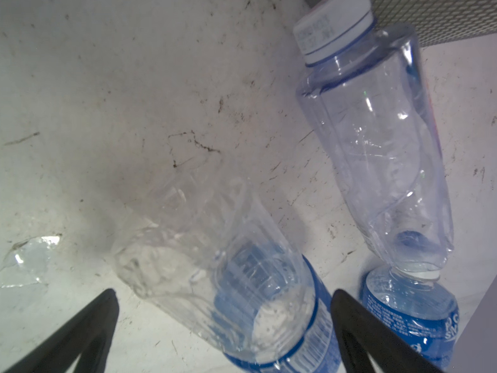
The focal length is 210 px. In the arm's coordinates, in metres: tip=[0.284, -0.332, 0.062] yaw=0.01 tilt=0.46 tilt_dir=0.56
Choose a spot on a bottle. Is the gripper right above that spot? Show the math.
Bottle: at (414, 305)
Spot straight below the gripper: (196, 251)
Offset right in the picture: about 0.164 m
Offset up in the picture: about -0.058 m
Picture right, in the arm's axes = (cos(yaw), sin(yaw)) = (cos(0.01), sin(0.01)) = (1.000, 0.010)
Picture up, in the arm's axes = (-sin(yaw), cos(yaw)) = (-0.010, 1.000)
Move = offset right * picture right + offset up * picture up = 0.164 * (1.000, 0.010) + (-0.058) * (-0.010, 1.000) = (0.165, -0.056) m
New position = tip + move = (0.284, -0.332) + (0.165, -0.056) = (0.449, -0.388) m
Distance to move = sqrt(0.165^2 + (-0.056)^2) = 0.174 m
Lined up (within 0.02 m)? 0.174 >= 0.02, so no
